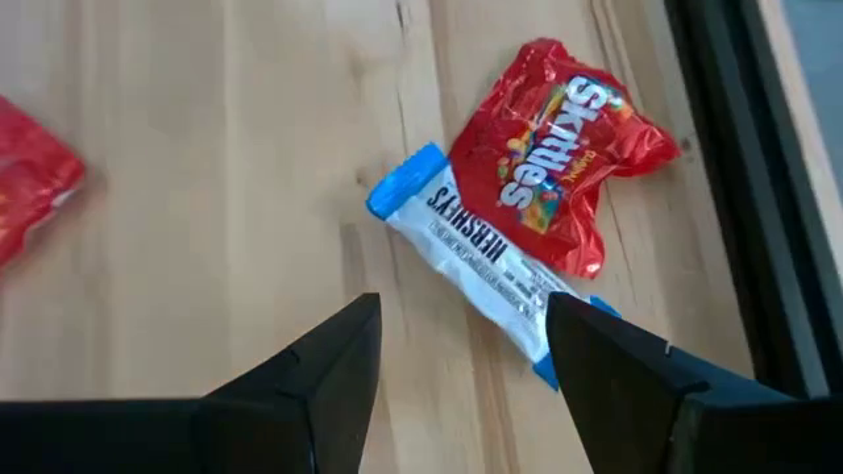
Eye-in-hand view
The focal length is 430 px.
L/R offset to the red sweet at (557,133) from the tips (inches)? Reply in plain English.

Should be 1.4 inches right.

Robot, how far up or down in your own frame do you need to shift to line up with the red sweet at (557,133) (inches)? Reply in plain English.

Estimate: 1.5 inches up.

Robot, how far forward along the tool axis is the red sweet at (557,133) from your fingertips (inches)? Reply in plain English.

Approximately 2.3 inches.

